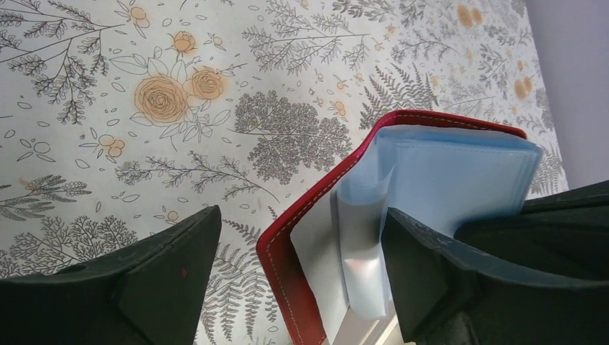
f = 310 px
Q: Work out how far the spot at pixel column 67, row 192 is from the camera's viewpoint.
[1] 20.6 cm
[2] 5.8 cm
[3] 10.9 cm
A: 1
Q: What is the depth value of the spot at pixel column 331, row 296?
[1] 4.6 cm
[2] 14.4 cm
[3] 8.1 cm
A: 2
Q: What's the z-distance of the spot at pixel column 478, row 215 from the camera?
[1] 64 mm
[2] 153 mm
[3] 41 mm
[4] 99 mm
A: 2
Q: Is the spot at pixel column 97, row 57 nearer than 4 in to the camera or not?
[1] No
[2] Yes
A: 1
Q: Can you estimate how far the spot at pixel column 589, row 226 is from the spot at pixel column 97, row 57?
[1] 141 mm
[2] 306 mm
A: 2
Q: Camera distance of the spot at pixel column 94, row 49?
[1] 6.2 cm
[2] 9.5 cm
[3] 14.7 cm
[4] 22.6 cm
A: 4
